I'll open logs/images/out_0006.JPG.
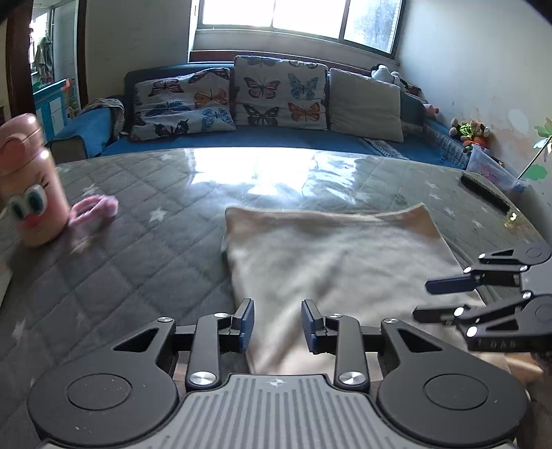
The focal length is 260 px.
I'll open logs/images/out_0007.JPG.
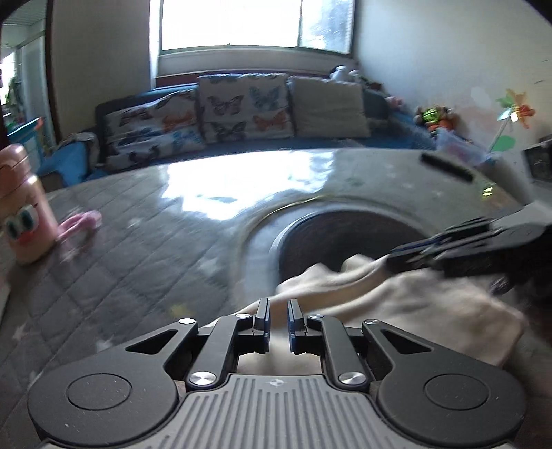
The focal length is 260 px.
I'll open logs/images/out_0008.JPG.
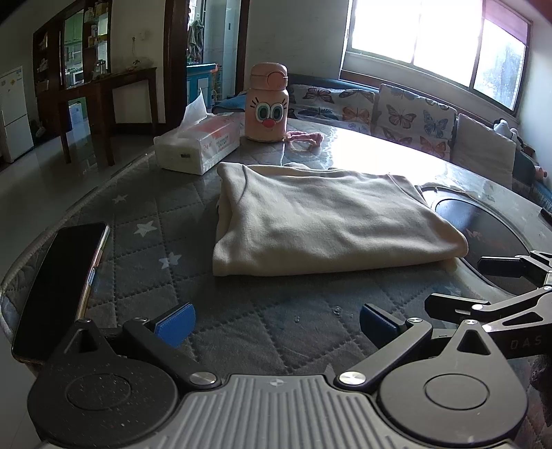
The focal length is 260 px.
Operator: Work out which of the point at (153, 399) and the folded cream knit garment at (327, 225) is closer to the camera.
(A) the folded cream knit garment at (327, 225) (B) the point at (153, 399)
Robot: (B) the point at (153, 399)
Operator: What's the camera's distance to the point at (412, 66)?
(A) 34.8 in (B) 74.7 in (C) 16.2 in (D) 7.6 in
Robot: (B) 74.7 in
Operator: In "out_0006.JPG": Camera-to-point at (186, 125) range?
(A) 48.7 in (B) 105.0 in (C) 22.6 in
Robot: (A) 48.7 in
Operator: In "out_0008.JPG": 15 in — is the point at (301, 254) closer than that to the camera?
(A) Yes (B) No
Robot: (A) Yes
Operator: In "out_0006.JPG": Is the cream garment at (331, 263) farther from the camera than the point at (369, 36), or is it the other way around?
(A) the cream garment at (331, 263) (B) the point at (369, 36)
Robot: (B) the point at (369, 36)
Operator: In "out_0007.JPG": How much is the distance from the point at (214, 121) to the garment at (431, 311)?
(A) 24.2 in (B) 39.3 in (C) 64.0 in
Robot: (C) 64.0 in
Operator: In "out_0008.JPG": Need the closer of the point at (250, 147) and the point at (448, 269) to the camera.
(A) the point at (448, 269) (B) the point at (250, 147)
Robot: (A) the point at (448, 269)
